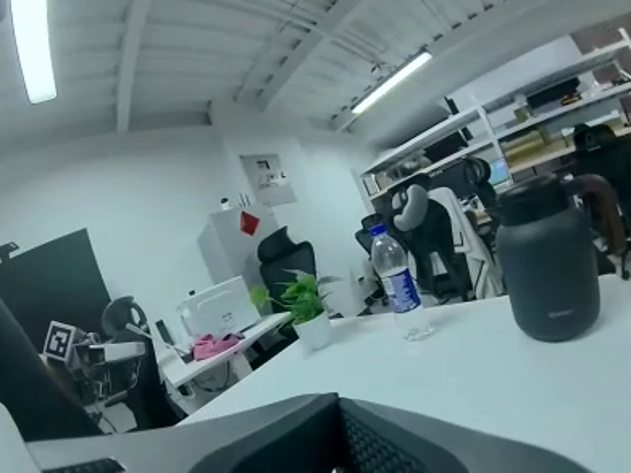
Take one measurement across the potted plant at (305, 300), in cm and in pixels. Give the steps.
Real size ~ 17.7 cm
Endpoints: (304, 341), (306, 273)
Size in pixels = sqrt((306 - 304)**2 + (341 - 273)**2) = 68 px
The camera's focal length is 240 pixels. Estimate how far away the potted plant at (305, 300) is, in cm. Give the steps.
Depth = focal length * real size / size in pixels = 240 * 17.7 / 68 = 62.5 cm
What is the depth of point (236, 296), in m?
1.158
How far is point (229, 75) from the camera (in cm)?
194.7
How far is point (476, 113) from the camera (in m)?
2.512
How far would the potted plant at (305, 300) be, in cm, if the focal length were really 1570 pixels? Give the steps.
Depth = focal length * real size / size in pixels = 1570 * 17.7 / 68 = 408.7 cm
